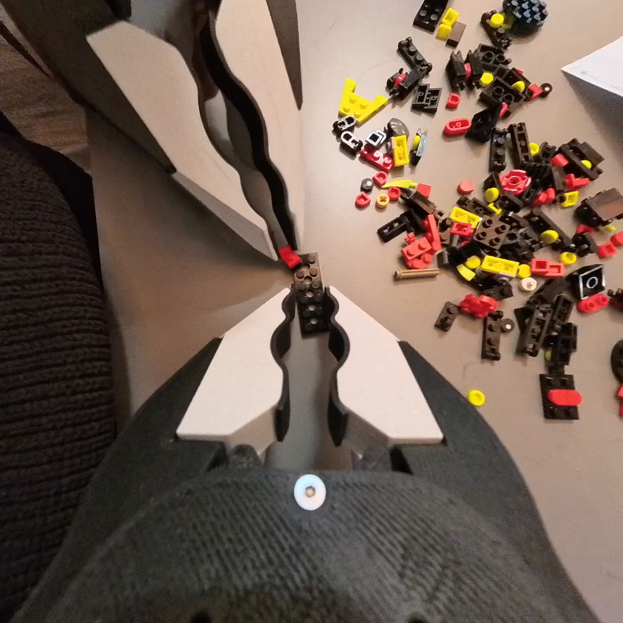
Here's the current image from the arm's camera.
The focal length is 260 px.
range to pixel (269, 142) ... 115 millimetres
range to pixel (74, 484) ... 115 millimetres
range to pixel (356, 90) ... 177 millimetres
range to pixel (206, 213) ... 164 millimetres
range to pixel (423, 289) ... 156 millimetres
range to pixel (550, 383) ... 143 millimetres
